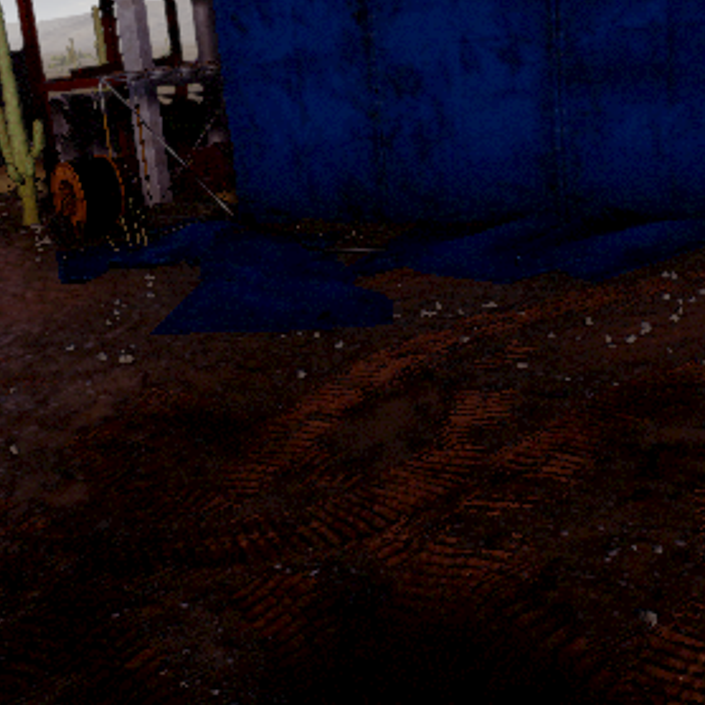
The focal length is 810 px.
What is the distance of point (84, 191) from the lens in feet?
61.2

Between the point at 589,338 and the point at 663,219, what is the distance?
5.21 meters

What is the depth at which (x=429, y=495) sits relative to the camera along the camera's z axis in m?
8.55

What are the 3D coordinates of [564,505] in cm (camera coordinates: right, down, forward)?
(195, 136, 824)

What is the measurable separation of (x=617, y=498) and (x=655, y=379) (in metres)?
2.69

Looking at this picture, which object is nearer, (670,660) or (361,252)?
(670,660)

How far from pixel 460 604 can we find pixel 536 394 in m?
3.83

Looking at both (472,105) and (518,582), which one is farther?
(472,105)

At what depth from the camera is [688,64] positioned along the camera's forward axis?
15.5 meters

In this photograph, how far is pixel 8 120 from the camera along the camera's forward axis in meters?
21.4

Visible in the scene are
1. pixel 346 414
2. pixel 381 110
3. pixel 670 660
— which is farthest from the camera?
pixel 381 110

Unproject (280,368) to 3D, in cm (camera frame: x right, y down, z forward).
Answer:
(-108, 17, 1186)

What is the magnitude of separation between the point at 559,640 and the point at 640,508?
74.7 inches

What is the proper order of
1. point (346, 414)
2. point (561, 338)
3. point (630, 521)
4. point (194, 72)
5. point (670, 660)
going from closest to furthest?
point (670, 660), point (630, 521), point (346, 414), point (561, 338), point (194, 72)

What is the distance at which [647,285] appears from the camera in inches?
539

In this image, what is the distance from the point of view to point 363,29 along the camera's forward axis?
1742 cm

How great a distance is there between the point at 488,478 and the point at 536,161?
34.0ft

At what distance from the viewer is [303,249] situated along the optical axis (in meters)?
17.0

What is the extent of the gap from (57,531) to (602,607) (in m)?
5.17

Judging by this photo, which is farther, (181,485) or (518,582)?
(181,485)

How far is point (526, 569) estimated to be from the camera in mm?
7540

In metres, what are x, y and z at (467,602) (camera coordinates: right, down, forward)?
(0.89, 1.94, 7.16)

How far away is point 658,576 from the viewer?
23.9ft
